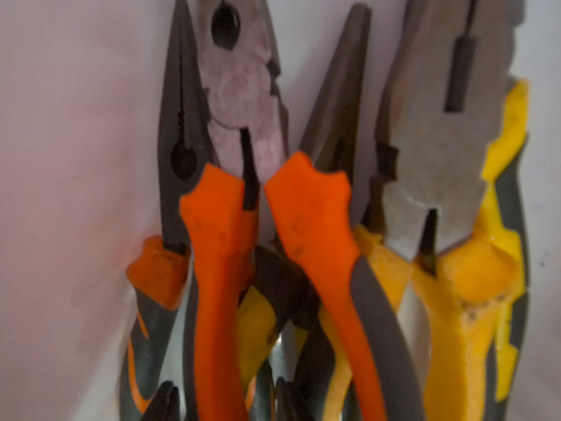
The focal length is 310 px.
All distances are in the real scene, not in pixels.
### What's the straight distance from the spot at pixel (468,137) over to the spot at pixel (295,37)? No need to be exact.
5 cm

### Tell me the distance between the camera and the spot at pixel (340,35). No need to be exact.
9 cm

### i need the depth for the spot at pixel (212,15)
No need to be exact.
7 cm

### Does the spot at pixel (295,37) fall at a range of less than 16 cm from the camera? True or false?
true

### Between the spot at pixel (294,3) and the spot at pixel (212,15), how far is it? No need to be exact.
3 cm

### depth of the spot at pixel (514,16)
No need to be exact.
8 cm

